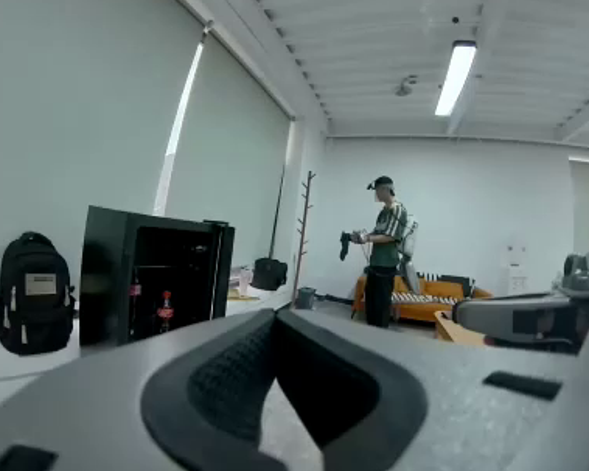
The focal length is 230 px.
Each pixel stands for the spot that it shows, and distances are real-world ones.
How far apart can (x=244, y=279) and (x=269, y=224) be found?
849 millimetres

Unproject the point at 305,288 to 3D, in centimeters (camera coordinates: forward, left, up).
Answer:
(322.5, -15.1, -72.5)

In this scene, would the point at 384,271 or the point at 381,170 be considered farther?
the point at 381,170

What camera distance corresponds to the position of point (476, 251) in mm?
2977

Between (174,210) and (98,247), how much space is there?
91.2 centimetres

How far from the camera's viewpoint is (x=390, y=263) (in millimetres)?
2284

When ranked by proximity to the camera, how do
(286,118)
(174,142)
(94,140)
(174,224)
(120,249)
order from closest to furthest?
(120,249)
(174,224)
(94,140)
(174,142)
(286,118)

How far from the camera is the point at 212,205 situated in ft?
5.918

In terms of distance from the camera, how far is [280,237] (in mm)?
2961

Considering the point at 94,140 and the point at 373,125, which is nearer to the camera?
the point at 94,140

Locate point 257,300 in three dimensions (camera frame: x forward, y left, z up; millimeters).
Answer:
(2251, 354, -639)

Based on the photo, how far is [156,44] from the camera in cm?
100.3

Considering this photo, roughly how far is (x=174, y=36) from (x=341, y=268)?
138.01 inches

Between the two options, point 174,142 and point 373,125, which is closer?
point 174,142

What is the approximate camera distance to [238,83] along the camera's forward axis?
5.868 ft

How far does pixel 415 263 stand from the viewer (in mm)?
3315

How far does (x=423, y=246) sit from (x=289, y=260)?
1977mm

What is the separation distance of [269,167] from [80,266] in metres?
2.075

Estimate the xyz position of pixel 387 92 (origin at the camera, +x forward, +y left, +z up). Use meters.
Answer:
(2.529, -1.218, 1.763)

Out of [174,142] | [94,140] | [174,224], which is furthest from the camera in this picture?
[174,142]

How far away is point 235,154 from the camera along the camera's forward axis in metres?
1.964

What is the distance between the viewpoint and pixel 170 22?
1.023m

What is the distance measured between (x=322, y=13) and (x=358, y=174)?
8.088 ft
